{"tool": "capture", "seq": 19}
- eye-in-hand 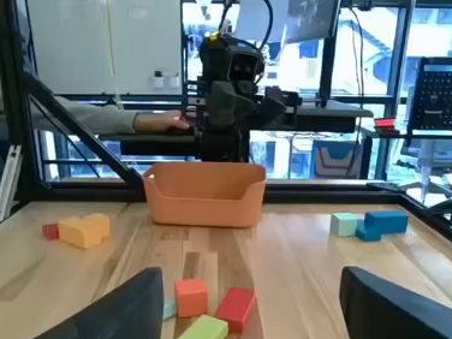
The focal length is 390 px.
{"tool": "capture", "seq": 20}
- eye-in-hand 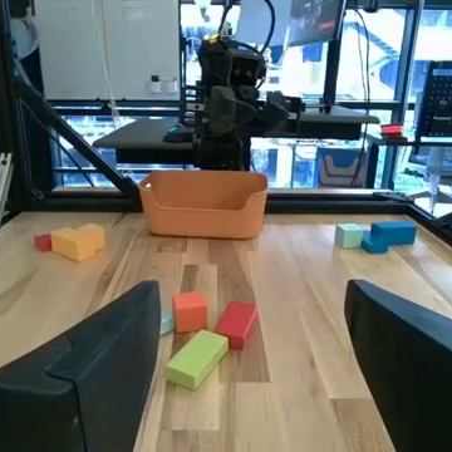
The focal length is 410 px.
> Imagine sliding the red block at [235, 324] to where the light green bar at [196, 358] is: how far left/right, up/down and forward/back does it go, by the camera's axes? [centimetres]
left by 3.5 centimeters, then down by 1.7 centimeters, then back by 5.0 centimeters
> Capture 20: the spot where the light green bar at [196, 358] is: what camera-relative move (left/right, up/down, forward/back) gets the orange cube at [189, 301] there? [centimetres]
right by 1.1 centimeters, then down by 3.7 centimeters, then back by 5.9 centimeters
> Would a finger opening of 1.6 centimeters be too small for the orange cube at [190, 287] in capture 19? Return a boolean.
true
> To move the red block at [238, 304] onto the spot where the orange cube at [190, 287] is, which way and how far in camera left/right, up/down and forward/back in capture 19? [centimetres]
left by 5.0 centimeters, then up by 1.7 centimeters, then forward by 0.3 centimeters
